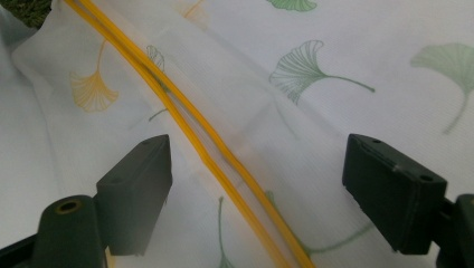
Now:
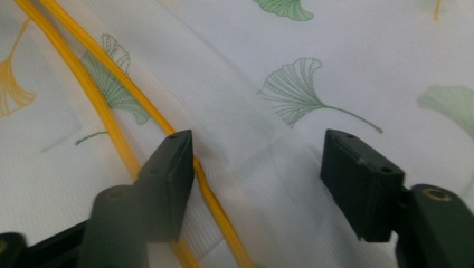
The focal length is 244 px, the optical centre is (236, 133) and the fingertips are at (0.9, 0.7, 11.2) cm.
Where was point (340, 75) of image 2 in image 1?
[340, 50]
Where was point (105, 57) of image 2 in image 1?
[149, 62]
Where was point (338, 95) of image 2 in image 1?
[338, 66]
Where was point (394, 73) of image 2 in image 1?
[389, 41]
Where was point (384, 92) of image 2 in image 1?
[378, 58]
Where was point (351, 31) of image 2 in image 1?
[351, 12]
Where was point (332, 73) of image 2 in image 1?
[333, 49]
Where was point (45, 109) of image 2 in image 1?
[126, 101]
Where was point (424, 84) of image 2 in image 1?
[417, 46]
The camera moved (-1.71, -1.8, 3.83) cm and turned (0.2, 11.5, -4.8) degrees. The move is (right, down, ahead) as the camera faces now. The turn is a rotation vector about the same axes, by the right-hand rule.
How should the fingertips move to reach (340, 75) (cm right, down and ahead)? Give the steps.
Same point in image 1: (340, 50)
Lens distortion: small
Without the rotation = (340, 50) rotated by (-0.2, -11.5, 4.8) degrees = (292, 63)
Parallax in x = 292 − 340 = -48 px
Pixels from centre = 292 − 236 = 56 px
Depth = (focal length × move right − pixels from centre × move ahead) ÷ parallax = (244 × (-1.71) − 56 × 3.83) ÷ (-48) = (-417.24 − 214.48) ÷ (-48) = -631.72 ÷ (-48) = 13.2 cm
Right of the camera = (x − centre x) × depth ÷ focal length = (340 − 236) × 13.2 ÷ 244 = 5.6 cm
Down from the camera = (y − centre y) × depth ÷ focal length = (75 − 133) × 13.2 ÷ 244 = -3.1 cm
From the fingertips = (right, down, depth) − fingertips = (5.6, -3.1, 13.2) − (0.9, 0.7, 11.2) = (4.7, -3.8, 2.0) cm
Between the fingers? no
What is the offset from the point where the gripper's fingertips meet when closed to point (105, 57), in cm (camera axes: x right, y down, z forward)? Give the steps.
Same point in image 1: (149, 62)
Lens distortion: too large to triangulate
Estimated depth ≈ 12.0 cm
Right of the camera = (x − centre x) × depth ÷ focal length = (105 − 236) × 12.0 ÷ 244 = -6.4 cm
Down from the camera = (y − centre y) × depth ÷ focal length = (57 − 133) × 12.0 ÷ 244 = -3.7 cm
From the fingertips = (right, down, depth) − fingertips = (-6.4, -3.7, 12.0) − (0.9, 0.7, 11.2) = (-7.3, -4.4, 0.8) cm
Between the fingers? no
